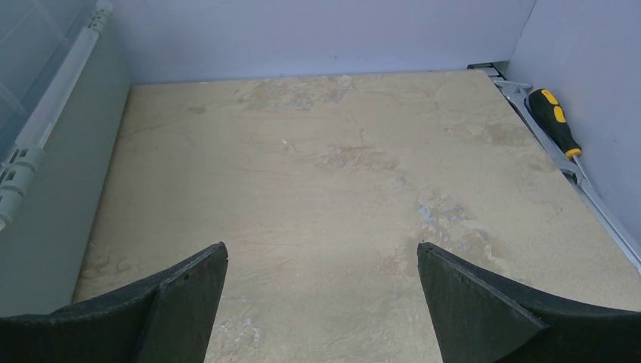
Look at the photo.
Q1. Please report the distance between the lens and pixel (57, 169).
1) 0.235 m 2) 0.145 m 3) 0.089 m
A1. 1

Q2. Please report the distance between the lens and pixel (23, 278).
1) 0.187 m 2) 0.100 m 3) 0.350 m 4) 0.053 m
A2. 1

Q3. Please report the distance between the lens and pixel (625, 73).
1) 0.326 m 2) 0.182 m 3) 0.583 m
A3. 1

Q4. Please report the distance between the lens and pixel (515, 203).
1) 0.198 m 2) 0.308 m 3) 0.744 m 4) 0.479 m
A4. 2

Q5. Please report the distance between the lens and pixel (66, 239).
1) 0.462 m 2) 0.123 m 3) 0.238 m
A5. 3

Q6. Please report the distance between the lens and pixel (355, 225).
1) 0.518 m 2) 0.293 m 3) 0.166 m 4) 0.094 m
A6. 2

